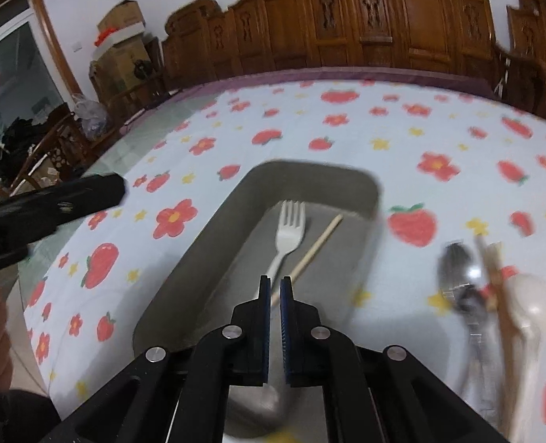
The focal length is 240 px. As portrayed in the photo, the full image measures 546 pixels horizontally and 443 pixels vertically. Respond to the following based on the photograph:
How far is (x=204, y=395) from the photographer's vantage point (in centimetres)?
5.1

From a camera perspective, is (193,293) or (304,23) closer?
(193,293)

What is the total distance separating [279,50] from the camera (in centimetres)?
107.8

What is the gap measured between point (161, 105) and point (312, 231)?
1.58 m

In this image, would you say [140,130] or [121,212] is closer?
[121,212]

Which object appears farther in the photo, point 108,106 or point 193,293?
point 108,106

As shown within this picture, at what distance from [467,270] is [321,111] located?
0.36 m

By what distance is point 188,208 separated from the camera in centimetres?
30.8

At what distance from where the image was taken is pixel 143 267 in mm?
258

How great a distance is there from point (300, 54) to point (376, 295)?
1.27 metres

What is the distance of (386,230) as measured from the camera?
20.9 cm

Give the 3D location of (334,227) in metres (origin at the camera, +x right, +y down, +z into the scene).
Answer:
(0.057, 0.006, 0.223)

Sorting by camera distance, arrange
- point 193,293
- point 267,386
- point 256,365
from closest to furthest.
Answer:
point 256,365 → point 267,386 → point 193,293

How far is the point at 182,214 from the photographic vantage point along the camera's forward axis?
0.30 meters

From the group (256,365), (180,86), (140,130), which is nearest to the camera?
(256,365)

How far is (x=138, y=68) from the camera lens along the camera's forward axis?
1291 mm

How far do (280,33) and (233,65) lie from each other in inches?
14.93

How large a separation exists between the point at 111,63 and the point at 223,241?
1973mm

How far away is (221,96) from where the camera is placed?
0.65 meters

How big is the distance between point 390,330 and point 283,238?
123 mm

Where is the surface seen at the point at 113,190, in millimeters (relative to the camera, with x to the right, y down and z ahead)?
(-86, -17, 110)

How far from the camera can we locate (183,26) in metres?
1.22

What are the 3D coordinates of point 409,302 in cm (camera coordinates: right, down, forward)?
(10.5, 6.2, 15.9)
